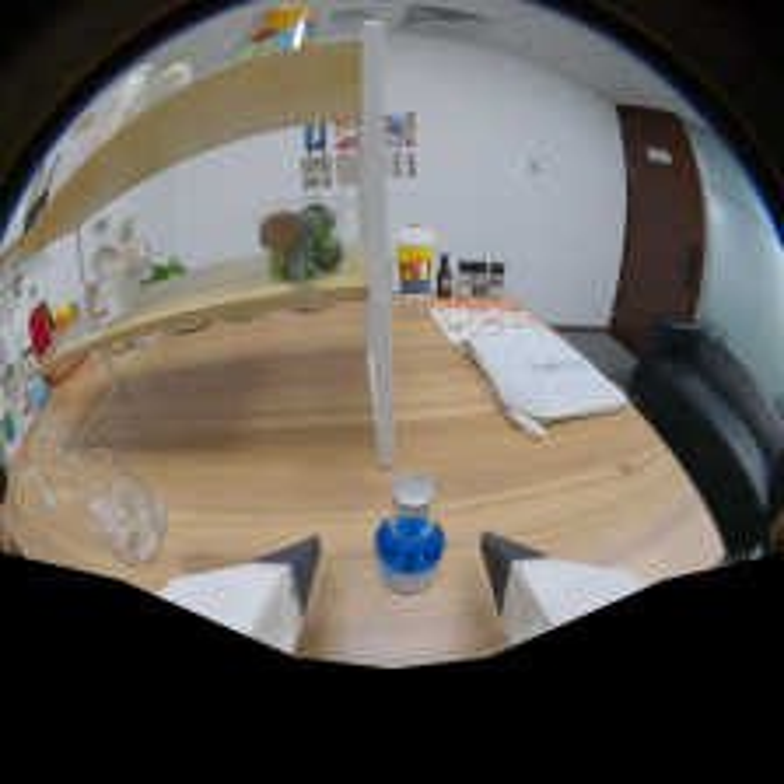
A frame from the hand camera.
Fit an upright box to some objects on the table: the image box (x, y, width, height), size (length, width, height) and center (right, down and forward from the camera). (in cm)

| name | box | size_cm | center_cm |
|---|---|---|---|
| blue liquid bottle | [374, 472, 70, 123] | [3.6, 2.8, 10.1] | [1.0, 8.7, 15.0] |

